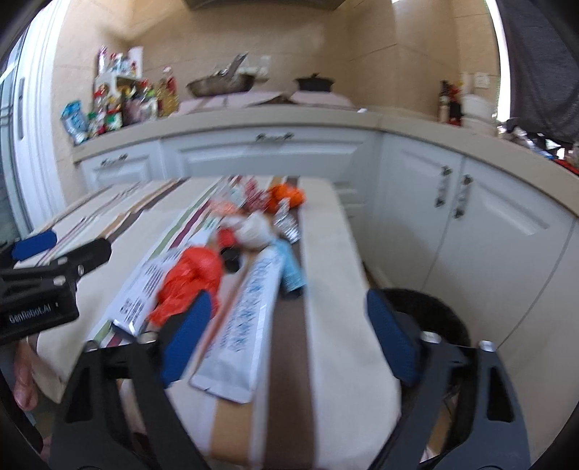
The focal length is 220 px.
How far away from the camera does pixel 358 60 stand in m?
0.947

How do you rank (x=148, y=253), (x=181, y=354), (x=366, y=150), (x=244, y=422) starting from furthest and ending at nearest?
(x=366, y=150) → (x=148, y=253) → (x=244, y=422) → (x=181, y=354)

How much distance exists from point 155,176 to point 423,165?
2.926 ft

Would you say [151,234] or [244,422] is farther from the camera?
[151,234]

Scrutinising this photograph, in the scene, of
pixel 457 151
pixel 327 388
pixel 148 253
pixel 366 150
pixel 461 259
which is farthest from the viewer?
pixel 366 150

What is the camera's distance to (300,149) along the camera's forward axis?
0.740m

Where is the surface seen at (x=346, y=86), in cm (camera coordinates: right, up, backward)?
(34.5, 89.4, -112.0)

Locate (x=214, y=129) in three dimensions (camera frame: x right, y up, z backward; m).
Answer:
(-0.247, 0.339, -0.644)

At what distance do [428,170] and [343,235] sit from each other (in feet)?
1.579

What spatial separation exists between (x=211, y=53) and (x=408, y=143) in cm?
112.2

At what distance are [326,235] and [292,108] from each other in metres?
0.544

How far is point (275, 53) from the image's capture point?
3.136 ft

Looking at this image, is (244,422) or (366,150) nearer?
(244,422)

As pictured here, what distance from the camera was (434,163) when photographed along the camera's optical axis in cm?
52.8

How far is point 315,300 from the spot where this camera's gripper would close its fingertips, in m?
0.070

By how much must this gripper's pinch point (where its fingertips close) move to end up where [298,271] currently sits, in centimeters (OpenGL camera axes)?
(0.6, 0.1, -7.6)

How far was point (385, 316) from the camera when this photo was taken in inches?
3.40

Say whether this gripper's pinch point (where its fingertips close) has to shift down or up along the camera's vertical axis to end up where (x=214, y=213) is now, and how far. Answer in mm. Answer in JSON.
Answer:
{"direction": "up", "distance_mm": 67}

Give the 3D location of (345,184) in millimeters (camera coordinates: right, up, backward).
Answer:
(216, 192, -844)

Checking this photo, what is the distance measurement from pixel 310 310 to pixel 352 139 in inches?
28.84

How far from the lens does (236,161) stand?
717mm

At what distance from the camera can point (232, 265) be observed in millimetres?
219

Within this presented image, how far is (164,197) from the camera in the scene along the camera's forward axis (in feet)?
1.397

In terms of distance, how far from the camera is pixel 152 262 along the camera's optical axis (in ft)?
0.629

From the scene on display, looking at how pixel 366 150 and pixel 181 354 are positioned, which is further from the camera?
pixel 366 150

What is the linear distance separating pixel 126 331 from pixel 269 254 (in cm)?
14.6

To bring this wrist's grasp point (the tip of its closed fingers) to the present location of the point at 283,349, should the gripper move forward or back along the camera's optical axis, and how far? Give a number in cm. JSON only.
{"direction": "forward", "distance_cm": 1.9}
